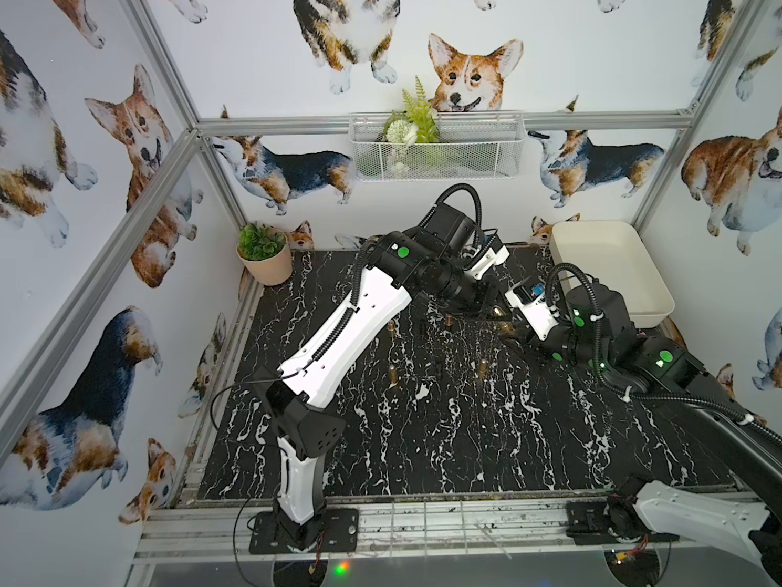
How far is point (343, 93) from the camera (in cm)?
90.3
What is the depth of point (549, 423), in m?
0.888
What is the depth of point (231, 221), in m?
1.130
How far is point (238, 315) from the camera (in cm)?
114.0
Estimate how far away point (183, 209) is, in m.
0.897
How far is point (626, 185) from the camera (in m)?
1.115
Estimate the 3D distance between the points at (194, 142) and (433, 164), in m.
0.565
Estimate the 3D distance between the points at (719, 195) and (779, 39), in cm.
30.4
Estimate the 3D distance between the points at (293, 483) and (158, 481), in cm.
44.5
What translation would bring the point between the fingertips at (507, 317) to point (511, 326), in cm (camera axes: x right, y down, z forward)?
0.8, 1.7, 0.3
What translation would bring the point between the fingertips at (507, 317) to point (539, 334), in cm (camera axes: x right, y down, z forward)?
3.3, 2.0, -7.9
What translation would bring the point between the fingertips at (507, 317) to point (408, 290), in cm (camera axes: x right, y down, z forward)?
-16.2, -4.9, -17.3
